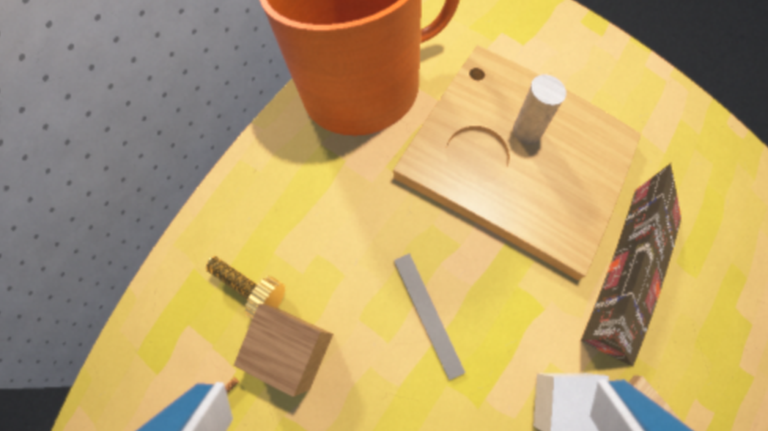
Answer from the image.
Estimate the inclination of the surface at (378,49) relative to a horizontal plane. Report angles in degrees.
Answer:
90°
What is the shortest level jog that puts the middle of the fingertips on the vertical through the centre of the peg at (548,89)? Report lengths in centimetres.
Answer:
17.3 cm
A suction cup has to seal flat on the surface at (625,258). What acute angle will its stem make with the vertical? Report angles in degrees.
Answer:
90°
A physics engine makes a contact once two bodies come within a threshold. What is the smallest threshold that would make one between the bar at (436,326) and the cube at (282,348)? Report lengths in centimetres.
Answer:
5.2 cm
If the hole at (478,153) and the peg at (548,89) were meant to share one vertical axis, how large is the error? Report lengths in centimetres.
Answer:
3.9 cm
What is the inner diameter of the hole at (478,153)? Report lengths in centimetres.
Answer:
4.2 cm
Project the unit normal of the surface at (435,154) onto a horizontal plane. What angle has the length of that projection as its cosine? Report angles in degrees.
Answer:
90°
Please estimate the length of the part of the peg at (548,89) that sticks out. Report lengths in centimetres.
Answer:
5.1 cm
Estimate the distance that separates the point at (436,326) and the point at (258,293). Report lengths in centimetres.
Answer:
10.6 cm
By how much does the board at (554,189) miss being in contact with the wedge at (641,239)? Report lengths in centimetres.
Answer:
1.4 cm
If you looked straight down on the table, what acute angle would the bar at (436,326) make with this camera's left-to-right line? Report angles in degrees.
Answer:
67°
